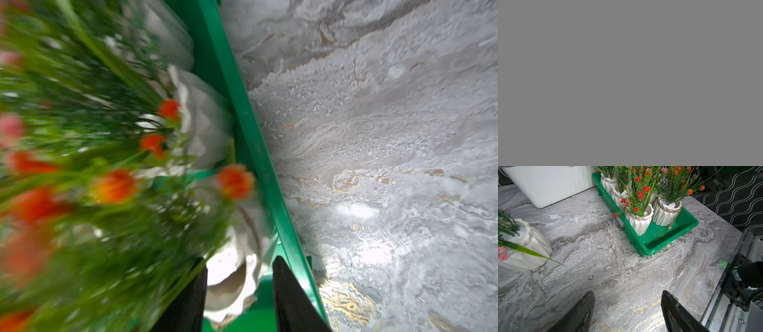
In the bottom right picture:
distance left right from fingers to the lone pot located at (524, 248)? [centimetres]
left: 17.5
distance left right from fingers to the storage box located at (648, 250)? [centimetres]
right: 5.0
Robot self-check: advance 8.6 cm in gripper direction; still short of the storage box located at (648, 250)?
yes
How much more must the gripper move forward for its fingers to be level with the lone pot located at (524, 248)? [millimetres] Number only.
75
